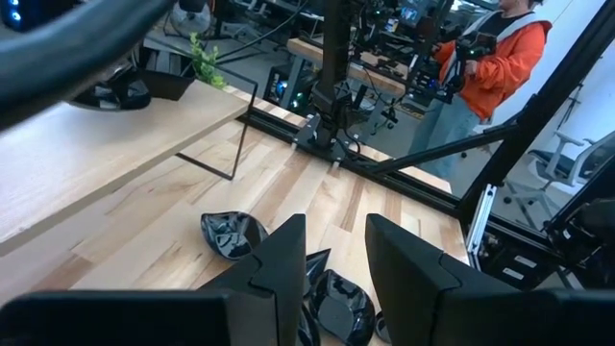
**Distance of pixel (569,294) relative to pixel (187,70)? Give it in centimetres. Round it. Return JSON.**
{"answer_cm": 45}

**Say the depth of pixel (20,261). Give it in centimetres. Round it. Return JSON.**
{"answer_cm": 32}

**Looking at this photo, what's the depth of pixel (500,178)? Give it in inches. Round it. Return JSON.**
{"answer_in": 25}

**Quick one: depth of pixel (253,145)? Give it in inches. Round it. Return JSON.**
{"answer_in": 27}

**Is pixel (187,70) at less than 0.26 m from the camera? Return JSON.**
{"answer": false}

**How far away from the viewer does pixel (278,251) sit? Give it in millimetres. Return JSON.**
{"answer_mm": 76}

